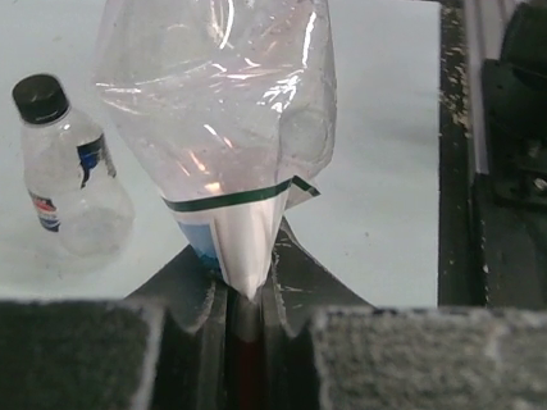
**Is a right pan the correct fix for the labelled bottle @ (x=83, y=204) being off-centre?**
No

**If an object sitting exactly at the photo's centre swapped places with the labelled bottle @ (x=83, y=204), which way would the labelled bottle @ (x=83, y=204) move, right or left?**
Right

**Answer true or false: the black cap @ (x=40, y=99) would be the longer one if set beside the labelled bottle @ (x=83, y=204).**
False

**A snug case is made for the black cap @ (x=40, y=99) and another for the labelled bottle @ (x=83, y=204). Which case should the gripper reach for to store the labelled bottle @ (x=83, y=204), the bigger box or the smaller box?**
The bigger box

